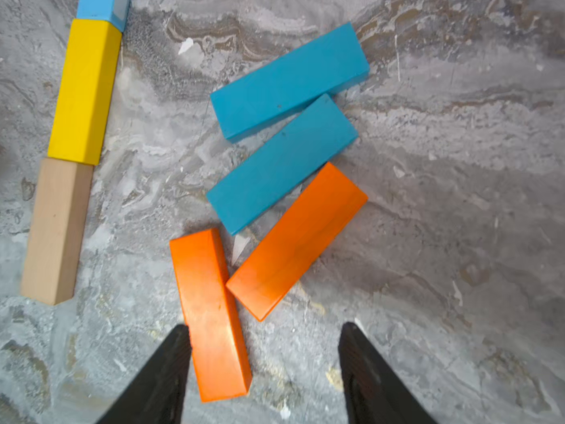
Quick check: the slanted orange block @ (297, 239) wider than 0.05 m? Answer yes or no.

No

Along whichever side is longest, how long is the slanted orange block @ (297, 239)?

~0.090 m

Compute the depth of the slanted orange block @ (297, 239) in camera coordinates.

~0.153 m

